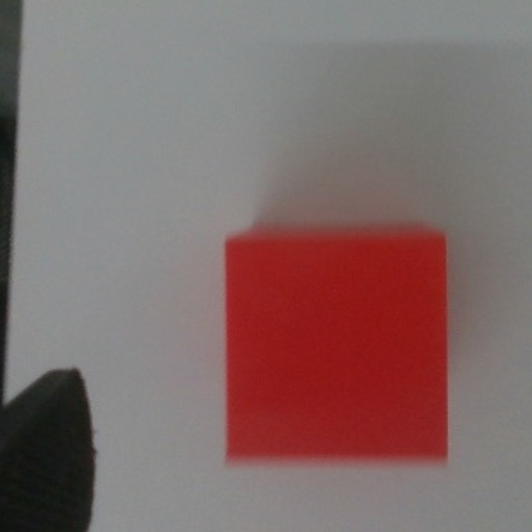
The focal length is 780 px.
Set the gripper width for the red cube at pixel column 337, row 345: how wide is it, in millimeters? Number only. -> 49
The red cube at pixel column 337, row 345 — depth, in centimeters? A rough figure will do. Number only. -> 17
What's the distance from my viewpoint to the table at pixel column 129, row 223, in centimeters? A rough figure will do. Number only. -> 23
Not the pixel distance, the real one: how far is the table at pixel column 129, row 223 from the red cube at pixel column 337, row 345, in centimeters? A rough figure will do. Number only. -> 9
